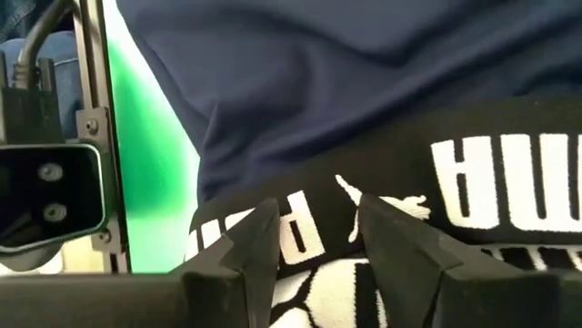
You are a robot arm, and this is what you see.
The blue cloth at (59, 46) — how far ahead of the fingertips along the approach axis?
A. 2.6 centimetres
B. 1.6 centimetres
C. 4.2 centimetres
D. 6.8 centimetres
=> D
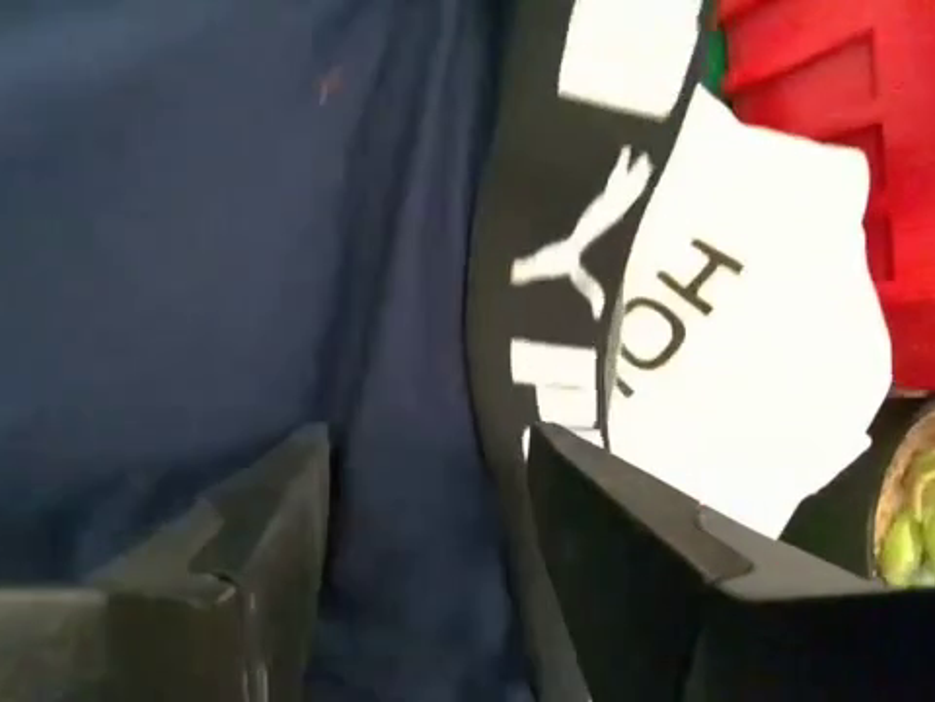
The navy garment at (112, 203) — how far ahead of the fingertips along the approach axis?
A. 1.3 centimetres
B. 0.7 centimetres
C. 0.4 centimetres
D. 2.5 centimetres
=> D
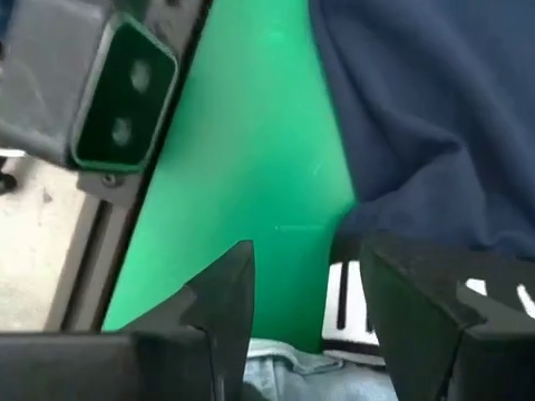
The navy garment at (477, 84) — how far ahead of the fingertips along the approach axis?
A. 7.3 centimetres
B. 14.8 centimetres
C. 3.6 centimetres
=> C
